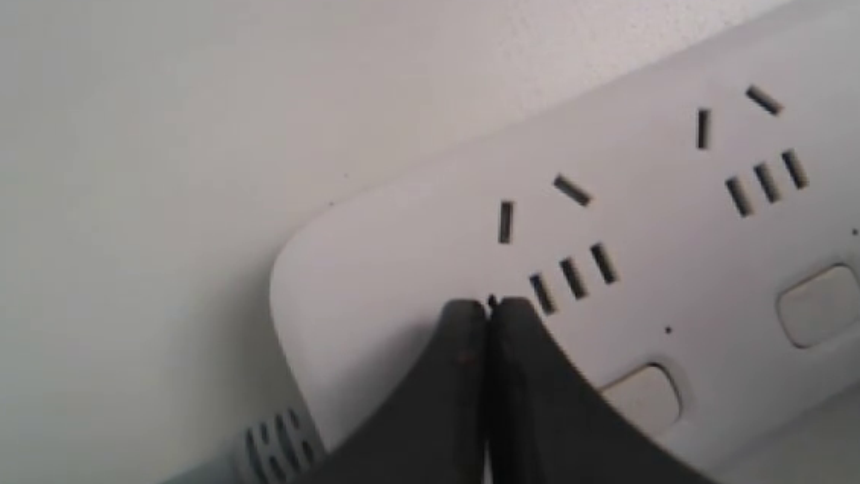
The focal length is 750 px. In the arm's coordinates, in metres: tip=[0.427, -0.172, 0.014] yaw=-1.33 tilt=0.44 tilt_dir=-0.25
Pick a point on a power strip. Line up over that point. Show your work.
Power strip: at (726, 229)
Spot straight below the gripper: (447, 343)
Error right in the image ≈ 0.048 m
Error up in the image ≈ 0.024 m
Image right, in the arm's axes = (cos(yaw), sin(yaw)) = (cos(-1.33), sin(-1.33)) = (0.238, -0.971)
Image up, in the arm's axes = (-sin(yaw), cos(yaw)) = (0.971, 0.238)
Move = error right × image right + error up × image up = 0.048 × (0.238, -0.971) + 0.024 × (0.971, 0.238) = (0.035, -0.041) m
Target = tip + move = (0.427, -0.172) + (0.035, -0.041) = (0.462, -0.213) m
Distance to move = √(0.035² + (-0.041)²) = 0.054 m
Lined up already (within 0.02 m)? 0.054 ≥ 0.02, so no
